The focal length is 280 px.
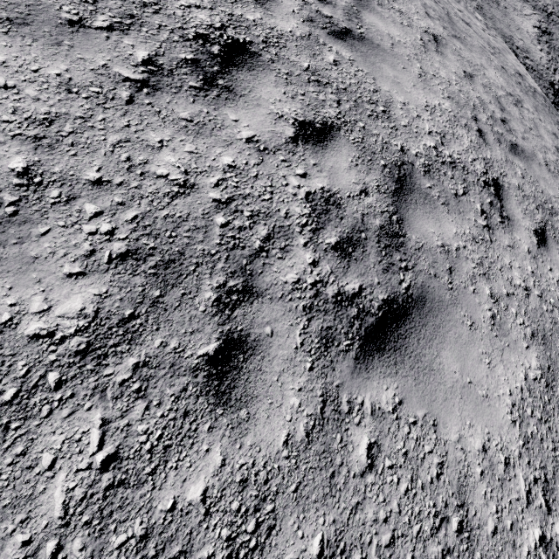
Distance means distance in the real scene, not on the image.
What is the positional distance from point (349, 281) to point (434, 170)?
237 cm

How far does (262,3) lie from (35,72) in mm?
2719

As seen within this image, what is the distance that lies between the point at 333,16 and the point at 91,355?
5.15 m

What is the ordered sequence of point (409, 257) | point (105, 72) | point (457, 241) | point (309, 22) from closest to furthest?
point (105, 72) < point (409, 257) < point (457, 241) < point (309, 22)

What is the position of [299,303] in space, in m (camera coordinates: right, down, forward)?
(0.14, 0.17, 1.97)

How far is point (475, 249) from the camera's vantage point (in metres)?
3.30

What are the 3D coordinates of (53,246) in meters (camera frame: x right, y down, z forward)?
(-1.18, -0.17, 1.46)

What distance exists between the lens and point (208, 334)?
1.62m

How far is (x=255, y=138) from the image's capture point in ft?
7.72

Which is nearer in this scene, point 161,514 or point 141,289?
point 161,514

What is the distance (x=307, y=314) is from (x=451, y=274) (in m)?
1.86

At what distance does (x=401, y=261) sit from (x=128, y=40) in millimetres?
2890

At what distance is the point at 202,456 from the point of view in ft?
4.61

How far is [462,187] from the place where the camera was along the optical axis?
3732 mm

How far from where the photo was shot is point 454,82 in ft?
17.4

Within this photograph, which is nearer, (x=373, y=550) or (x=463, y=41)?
(x=373, y=550)

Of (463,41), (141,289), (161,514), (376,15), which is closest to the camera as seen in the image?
(161,514)

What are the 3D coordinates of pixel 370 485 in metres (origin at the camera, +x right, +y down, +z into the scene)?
(0.57, 1.28, 1.74)

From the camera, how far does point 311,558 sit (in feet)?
4.78

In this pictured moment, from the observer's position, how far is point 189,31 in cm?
248

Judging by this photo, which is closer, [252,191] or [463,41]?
[252,191]

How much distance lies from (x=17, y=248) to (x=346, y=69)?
388 cm

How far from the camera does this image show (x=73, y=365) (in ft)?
4.33
